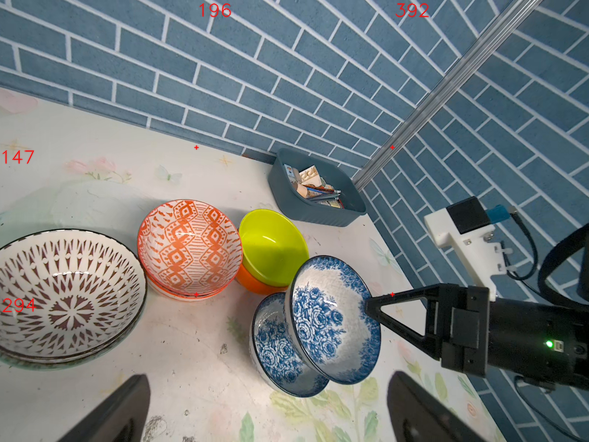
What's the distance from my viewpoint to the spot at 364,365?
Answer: Approx. 25 centimeters
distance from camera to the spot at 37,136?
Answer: Approx. 31 centimeters
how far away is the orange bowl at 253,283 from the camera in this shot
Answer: Approx. 33 centimeters
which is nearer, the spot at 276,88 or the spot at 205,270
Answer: The spot at 205,270
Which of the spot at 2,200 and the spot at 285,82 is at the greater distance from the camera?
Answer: The spot at 285,82
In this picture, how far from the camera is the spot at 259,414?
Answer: Approx. 27 centimeters
